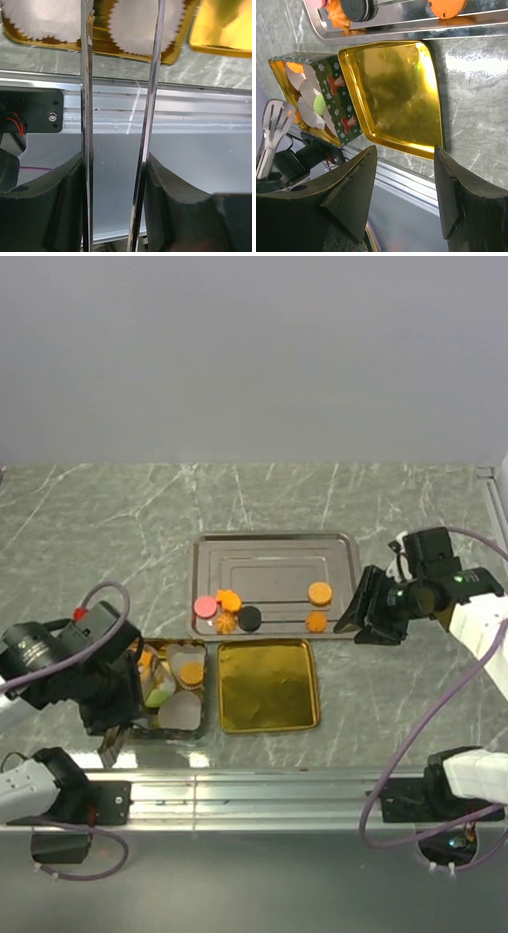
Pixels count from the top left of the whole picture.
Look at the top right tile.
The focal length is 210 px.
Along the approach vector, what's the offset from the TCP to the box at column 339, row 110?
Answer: 177 mm
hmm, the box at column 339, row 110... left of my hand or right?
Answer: left
